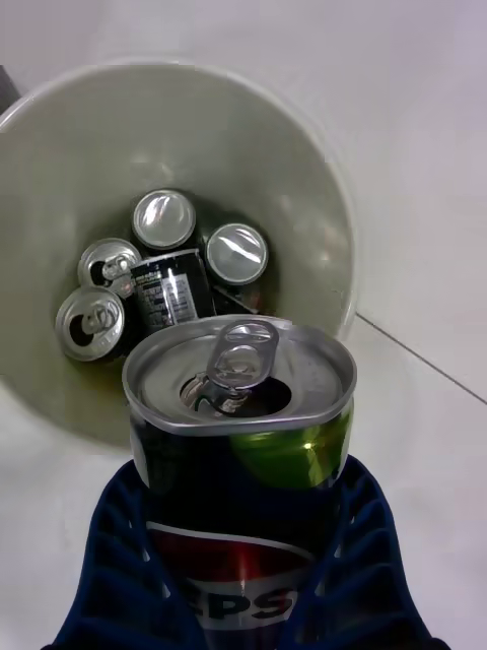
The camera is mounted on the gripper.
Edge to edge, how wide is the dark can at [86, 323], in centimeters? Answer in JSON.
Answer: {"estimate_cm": 4.9}
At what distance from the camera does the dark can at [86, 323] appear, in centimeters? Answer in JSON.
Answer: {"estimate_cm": 27.6}
